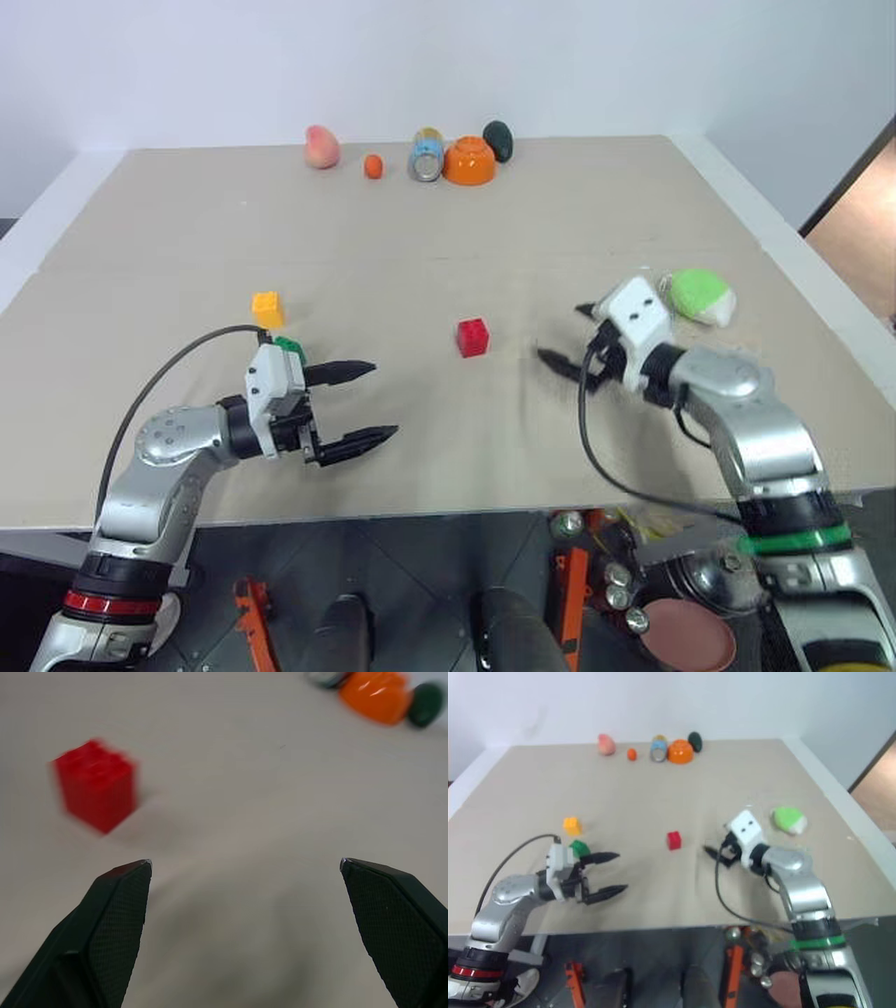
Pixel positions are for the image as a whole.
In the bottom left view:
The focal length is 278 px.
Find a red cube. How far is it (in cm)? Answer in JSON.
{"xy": [95, 784], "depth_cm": 13.7}
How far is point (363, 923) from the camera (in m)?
0.086
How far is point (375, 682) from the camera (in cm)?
38.3
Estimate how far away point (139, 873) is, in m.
0.088
